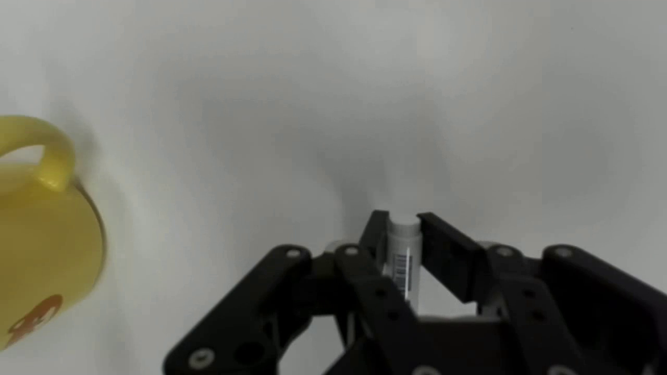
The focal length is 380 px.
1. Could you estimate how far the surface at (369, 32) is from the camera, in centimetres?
18.7
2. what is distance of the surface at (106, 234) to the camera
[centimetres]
21.2
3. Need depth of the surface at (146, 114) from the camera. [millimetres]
201
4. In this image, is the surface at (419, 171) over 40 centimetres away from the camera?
no
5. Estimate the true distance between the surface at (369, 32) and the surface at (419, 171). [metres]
0.073
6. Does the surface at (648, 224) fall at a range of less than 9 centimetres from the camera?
no
